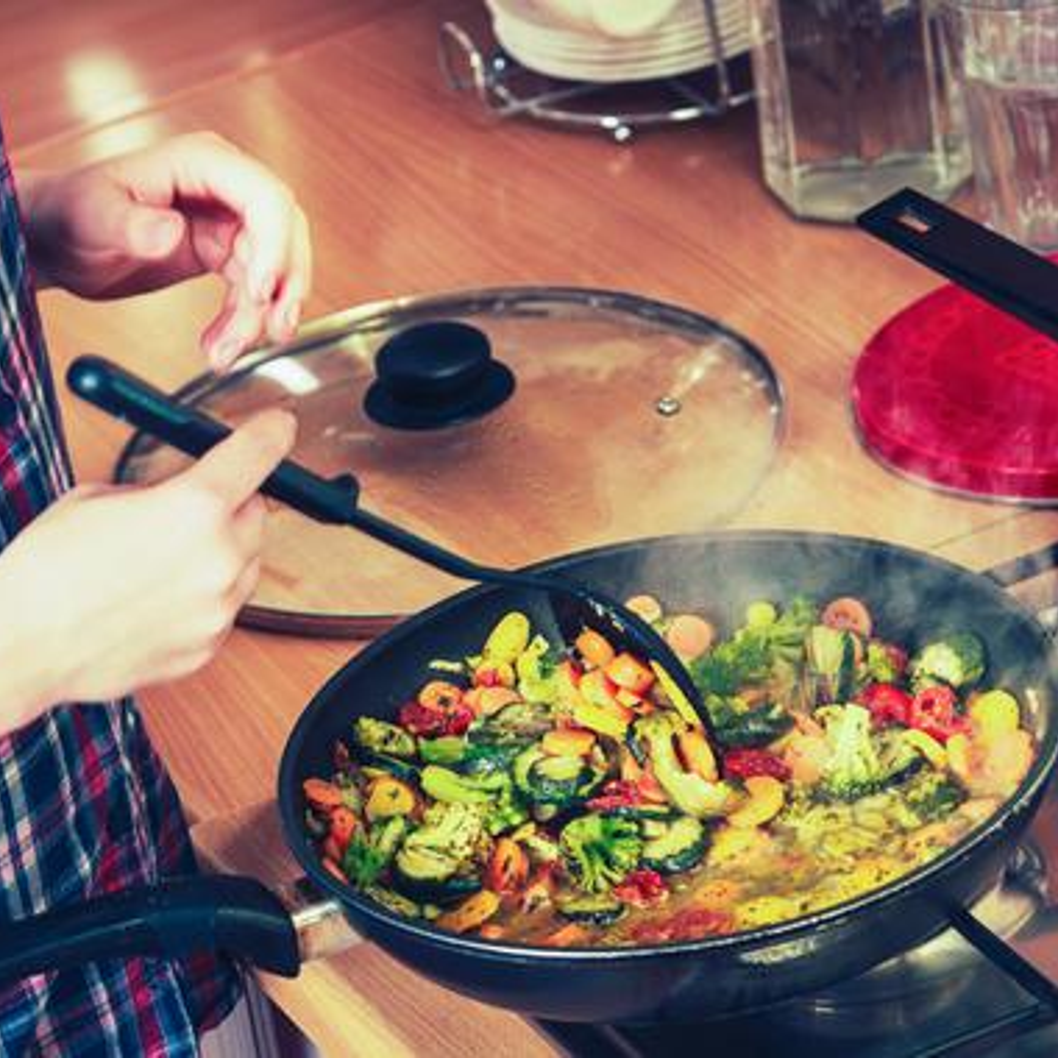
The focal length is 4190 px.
**Question:** closest to cam between the frying pan at pixel (535, 967) and the spot at pixel (591, 499)?
**Answer:** frying pan at pixel (535, 967)

**Question:** ok so the glass pot lid at pixel (491, 438) and the pan with vegetables at pixel (616, 789), which one is further away from the camera in this shot
**Answer:** glass pot lid

**Question:** How far off is the stir fry vegetables at pixel (650, 786) from whoever took this picture (feet)? Just the number.
**Answer:** 4.8

**Question:** For this image, determine the depth of the spot at pixel (920, 828). (in feet) Just the number.
**Answer:** 4.7

**Question:** How far from the camera would you say the spot at pixel (627, 182) is (feet)? Just the number.
**Answer:** 6.6

